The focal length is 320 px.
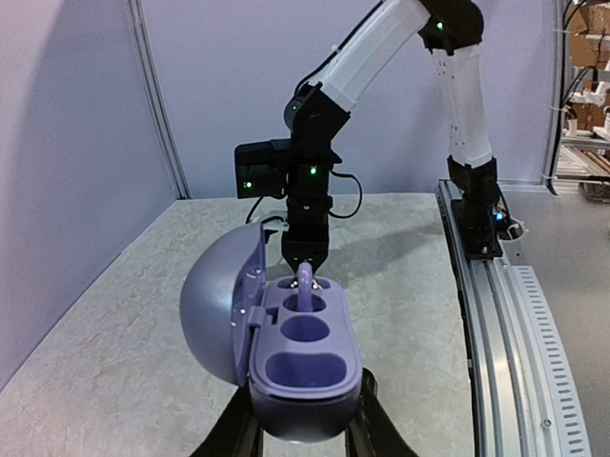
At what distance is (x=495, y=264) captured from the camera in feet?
1.544

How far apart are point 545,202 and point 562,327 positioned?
380 mm

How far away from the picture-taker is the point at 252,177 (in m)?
0.399

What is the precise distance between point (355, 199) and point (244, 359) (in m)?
0.685

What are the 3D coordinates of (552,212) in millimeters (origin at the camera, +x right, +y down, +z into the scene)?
(544, -24, 562)

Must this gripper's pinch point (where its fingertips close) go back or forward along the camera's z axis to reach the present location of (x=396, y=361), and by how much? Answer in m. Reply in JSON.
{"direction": "forward", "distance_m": 0.271}

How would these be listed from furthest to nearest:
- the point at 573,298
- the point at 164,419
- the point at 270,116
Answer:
1. the point at 270,116
2. the point at 573,298
3. the point at 164,419

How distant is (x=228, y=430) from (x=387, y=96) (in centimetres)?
72.6

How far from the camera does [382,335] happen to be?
1.319 ft

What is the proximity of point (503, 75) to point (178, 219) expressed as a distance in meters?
0.855

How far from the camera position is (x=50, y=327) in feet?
1.613

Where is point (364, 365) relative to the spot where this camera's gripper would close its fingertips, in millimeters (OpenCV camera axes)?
(76, 121, 276)

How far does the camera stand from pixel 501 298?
0.408 m

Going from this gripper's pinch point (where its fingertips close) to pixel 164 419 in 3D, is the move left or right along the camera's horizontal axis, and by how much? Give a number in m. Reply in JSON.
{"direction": "left", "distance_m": 0.170}

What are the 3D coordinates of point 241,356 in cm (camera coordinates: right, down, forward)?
(-1.3, 2.9, 6.7)

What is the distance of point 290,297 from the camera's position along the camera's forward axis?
0.318 feet

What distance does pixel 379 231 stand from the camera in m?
0.612

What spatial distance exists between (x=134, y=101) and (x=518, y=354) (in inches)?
37.89

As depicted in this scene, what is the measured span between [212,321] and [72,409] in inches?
18.79

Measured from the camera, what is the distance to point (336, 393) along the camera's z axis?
0.061 m

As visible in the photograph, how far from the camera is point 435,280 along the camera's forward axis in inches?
18.63

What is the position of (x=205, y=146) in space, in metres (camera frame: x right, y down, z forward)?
(-0.272, -0.218, 0.865)

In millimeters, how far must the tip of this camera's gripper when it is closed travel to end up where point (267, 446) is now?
276

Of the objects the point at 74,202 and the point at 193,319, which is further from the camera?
the point at 74,202

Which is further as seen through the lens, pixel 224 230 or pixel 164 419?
pixel 224 230

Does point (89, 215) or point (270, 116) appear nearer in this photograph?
point (89, 215)

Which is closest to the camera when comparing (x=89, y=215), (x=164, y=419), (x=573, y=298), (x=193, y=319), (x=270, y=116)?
(x=193, y=319)
